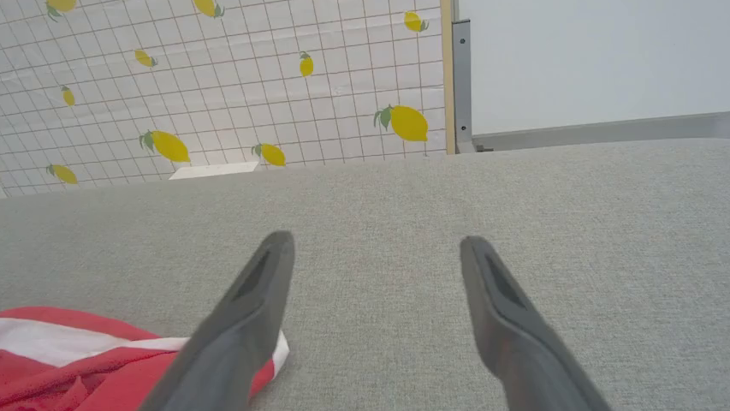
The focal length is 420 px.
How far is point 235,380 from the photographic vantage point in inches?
2.75

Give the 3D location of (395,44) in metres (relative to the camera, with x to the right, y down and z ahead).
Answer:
(0.062, -0.321, 0.838)

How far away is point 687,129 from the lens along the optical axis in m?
1.024

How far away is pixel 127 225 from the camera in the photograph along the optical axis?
40.4 centimetres

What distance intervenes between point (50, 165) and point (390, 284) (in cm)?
118.3

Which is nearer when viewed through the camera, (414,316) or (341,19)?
(414,316)

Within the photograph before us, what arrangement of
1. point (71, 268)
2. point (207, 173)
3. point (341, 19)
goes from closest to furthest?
point (71, 268)
point (341, 19)
point (207, 173)

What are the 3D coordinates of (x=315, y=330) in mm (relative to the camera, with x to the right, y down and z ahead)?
(-30, 77, 260)

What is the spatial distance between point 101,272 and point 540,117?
100.2cm

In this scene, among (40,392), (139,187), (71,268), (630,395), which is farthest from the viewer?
(139,187)

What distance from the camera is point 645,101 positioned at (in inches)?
39.44

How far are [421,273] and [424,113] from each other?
2.208ft

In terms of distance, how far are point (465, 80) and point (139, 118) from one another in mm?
774

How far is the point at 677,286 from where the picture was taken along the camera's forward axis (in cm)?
25.2

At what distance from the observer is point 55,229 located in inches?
16.51

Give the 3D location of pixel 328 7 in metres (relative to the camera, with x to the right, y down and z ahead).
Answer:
(-0.071, -0.384, 0.814)

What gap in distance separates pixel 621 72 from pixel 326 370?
103.9cm

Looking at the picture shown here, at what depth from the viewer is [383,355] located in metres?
0.238

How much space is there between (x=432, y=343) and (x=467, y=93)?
33.91 inches

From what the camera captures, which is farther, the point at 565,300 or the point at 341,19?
the point at 341,19

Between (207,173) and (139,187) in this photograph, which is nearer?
(139,187)

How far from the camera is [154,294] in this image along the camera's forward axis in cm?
30.7

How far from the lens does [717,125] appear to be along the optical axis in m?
1.016
